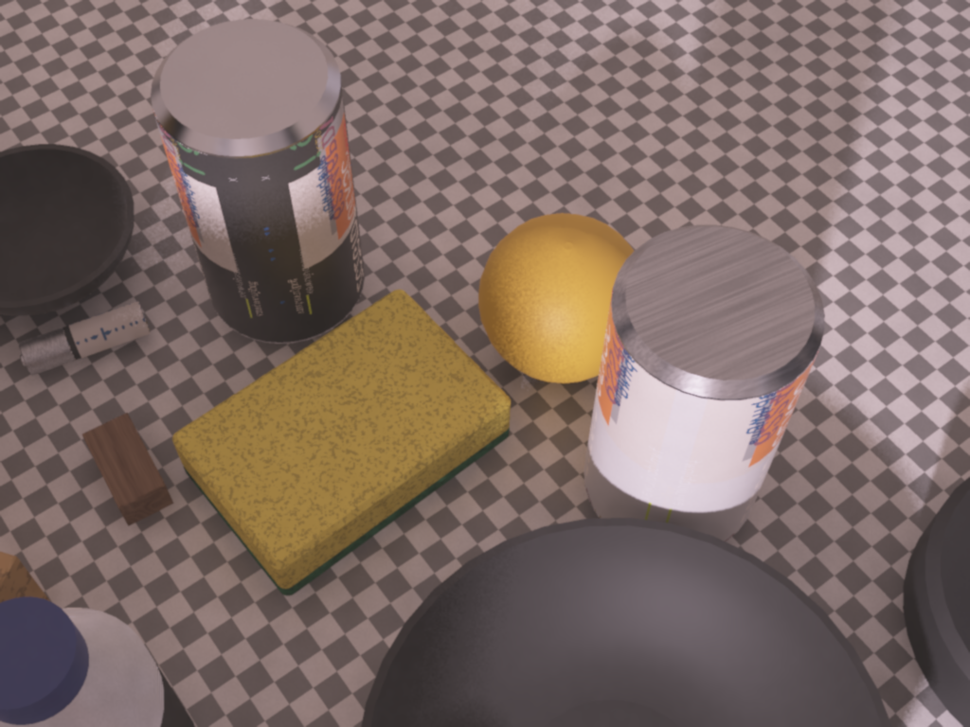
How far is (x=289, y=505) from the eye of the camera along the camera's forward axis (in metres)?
0.452

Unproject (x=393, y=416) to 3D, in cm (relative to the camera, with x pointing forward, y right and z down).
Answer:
(47.3, -3.4, 2.0)

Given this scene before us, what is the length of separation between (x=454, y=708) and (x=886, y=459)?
0.199 meters

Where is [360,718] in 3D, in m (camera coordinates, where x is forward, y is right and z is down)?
(0.439, -0.043, 0.124)

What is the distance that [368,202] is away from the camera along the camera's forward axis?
564 mm

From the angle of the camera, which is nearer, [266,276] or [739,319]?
[739,319]

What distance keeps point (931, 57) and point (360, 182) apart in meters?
0.287

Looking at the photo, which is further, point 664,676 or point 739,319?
point 664,676

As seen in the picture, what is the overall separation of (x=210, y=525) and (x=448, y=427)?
0.323 ft

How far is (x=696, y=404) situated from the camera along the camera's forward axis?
0.377 metres

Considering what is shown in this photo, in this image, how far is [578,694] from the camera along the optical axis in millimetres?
439

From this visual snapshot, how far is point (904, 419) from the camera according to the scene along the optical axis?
0.505 meters

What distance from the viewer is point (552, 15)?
0.630 m

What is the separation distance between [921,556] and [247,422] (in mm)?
249

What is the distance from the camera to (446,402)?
476mm

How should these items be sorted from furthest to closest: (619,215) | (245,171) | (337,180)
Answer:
(619,215)
(337,180)
(245,171)

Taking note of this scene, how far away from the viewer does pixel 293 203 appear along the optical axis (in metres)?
0.448
